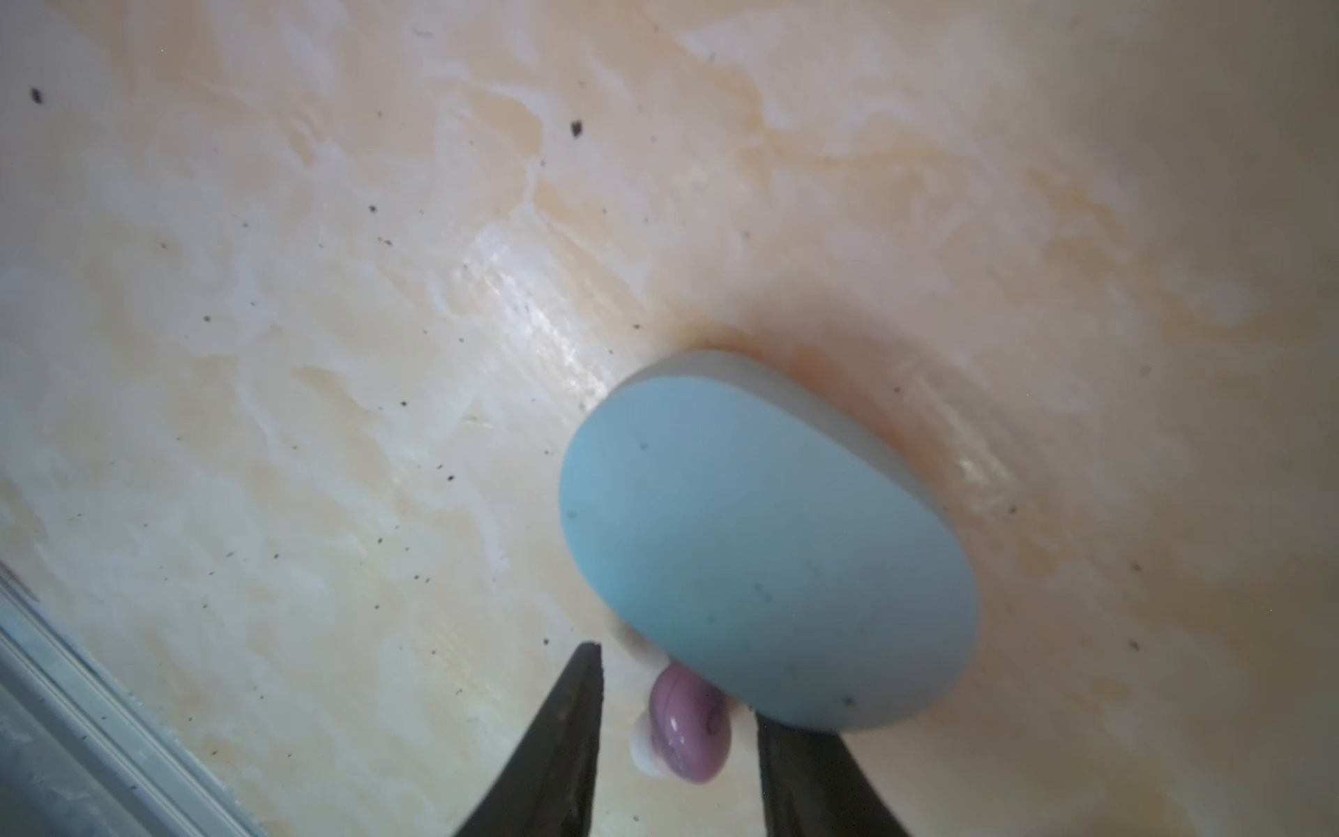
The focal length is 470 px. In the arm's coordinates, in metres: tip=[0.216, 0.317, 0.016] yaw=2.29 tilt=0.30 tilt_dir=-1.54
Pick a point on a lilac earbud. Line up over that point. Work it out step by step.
Lilac earbud: pixel (685, 730)
Spot straight below the gripper: (676, 670)
Gap right in the picture ≈ 0.004 m
Gap up in the picture ≈ -0.006 m
Picture right, in the arm's axes = (cos(yaw), sin(yaw)) = (cos(2.29), sin(2.29)) = (-0.659, 0.752)
Picture up, in the arm's axes = (-sin(yaw), cos(yaw)) = (-0.752, -0.659)
Move = gap right × picture right + gap up × picture up = 0.004 × (-0.659, 0.752) + (-0.006) × (-0.752, -0.659) = (0.002, 0.007) m
Goal = tip + move = (0.216, 0.317) + (0.002, 0.007) = (0.218, 0.324) m
Length of the move = √(0.002² + 0.007²) = 0.007 m
Lined up to begin with (within 0.02 m)? 0.007 < 0.02, so yes
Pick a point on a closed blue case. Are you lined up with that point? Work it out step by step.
Closed blue case: pixel (767, 544)
Spot straight below the gripper: (676, 670)
Gap right in the picture ≈ 0.017 m
Gap up in the picture ≈ 0.041 m
Picture right, in the arm's axes = (cos(yaw), sin(yaw)) = (cos(2.29), sin(2.29)) = (-0.659, 0.752)
Picture up, in the arm's axes = (-sin(yaw), cos(yaw)) = (-0.752, -0.659)
Move = gap right × picture right + gap up × picture up = 0.017 × (-0.659, 0.752) + 0.041 × (-0.752, -0.659) = (-0.042, -0.014) m
Goal = tip + move = (0.216, 0.317) + (-0.042, -0.014) = (0.174, 0.303) m
Length of the move = √((-0.042)² + (-0.014)²) = 0.044 m
Lined up (within 0.02 m)? 0.044 ≥ 0.02, so no
